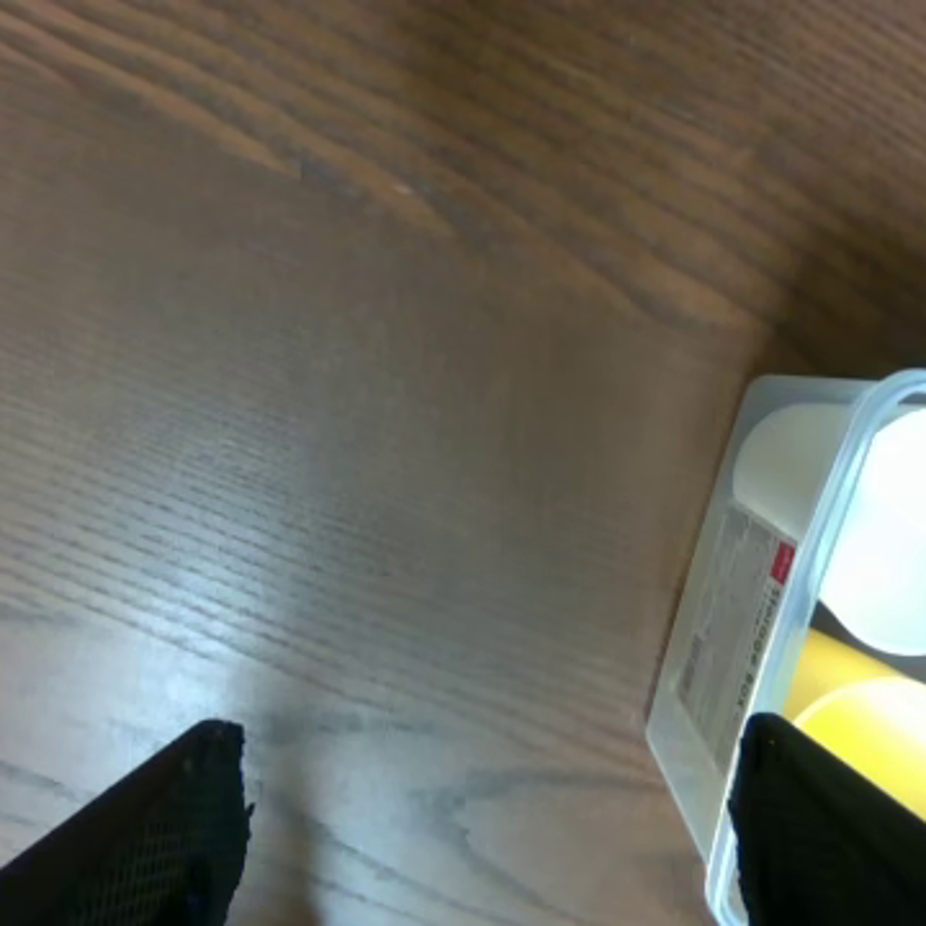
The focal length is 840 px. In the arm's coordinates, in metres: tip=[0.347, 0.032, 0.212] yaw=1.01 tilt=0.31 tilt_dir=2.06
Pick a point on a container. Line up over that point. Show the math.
Container: pixel (724, 641)
Going straight down, the gripper lands at: (378, 441)
Gap right in the image ≈ 0.116 m
Gap up in the image ≈ -0.063 m
Image right, in the arm's axes = (cos(yaw), sin(yaw)) = (cos(1.01), sin(1.01)) = (0.532, 0.847)
Image up, in the arm's axes = (-sin(yaw), cos(yaw)) = (-0.847, 0.532)
Move = gap right × image right + gap up × image up = 0.116 × (0.532, 0.847) + (-0.063) × (-0.847, 0.532) = (0.115, 0.065) m
Target = tip + move = (0.347, 0.032) + (0.115, 0.065) = (0.462, 0.097) m
Length of the move = √(0.115² + 0.065²) = 0.132 m
Lined up before moving (within 0.02 m)? 0.132 ≥ 0.02, so no
